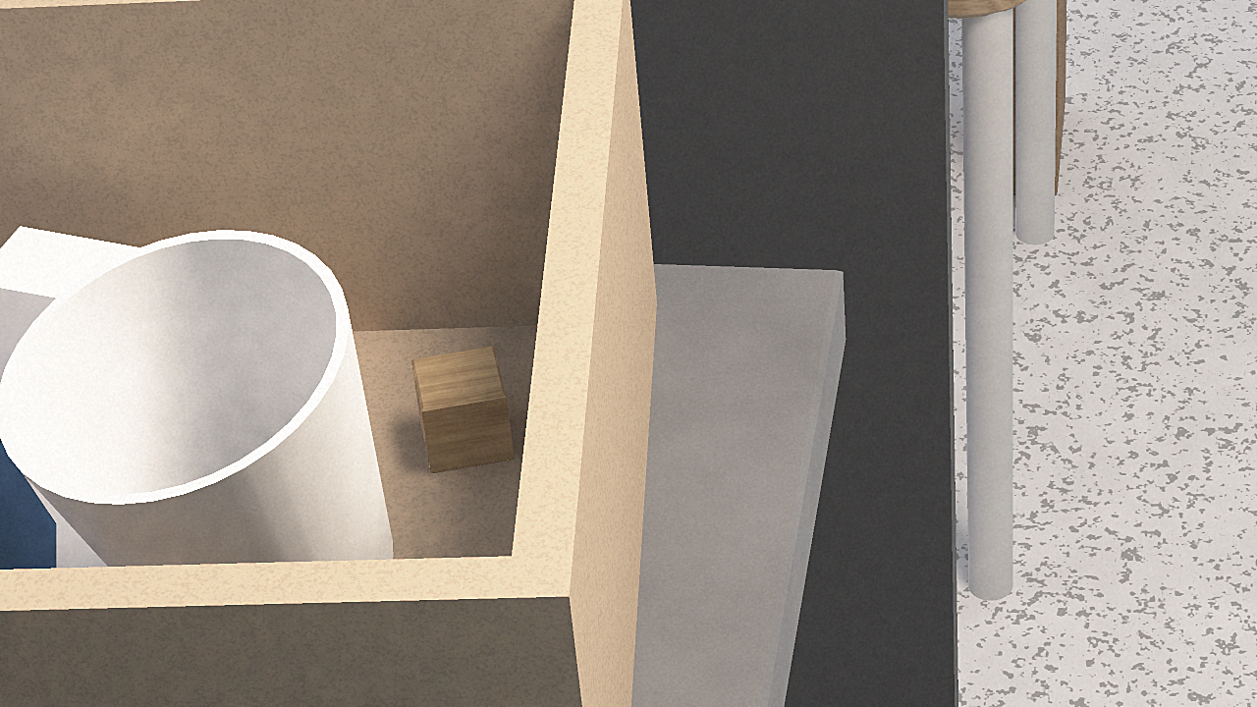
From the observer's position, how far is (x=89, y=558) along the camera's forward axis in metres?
0.840

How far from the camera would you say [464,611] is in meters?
0.656

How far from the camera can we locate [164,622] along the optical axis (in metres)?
0.662

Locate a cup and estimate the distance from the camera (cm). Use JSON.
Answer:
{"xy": [197, 401], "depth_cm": 78.9}

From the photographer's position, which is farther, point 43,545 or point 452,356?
point 452,356

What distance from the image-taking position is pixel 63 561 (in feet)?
2.772

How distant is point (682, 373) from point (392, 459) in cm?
9.0

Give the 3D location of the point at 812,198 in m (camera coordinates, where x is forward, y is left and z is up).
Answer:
(1.230, -0.073, 0.061)

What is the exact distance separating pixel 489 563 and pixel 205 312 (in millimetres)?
146

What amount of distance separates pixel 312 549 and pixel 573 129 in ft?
0.431

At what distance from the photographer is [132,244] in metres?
0.909

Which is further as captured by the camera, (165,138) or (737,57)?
(737,57)

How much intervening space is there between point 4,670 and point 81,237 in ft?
0.845

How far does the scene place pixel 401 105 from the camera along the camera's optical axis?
34.43 inches

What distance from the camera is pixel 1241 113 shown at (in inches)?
92.70

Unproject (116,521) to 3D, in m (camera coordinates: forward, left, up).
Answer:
(0.714, 0.118, -0.039)

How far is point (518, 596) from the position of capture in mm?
654
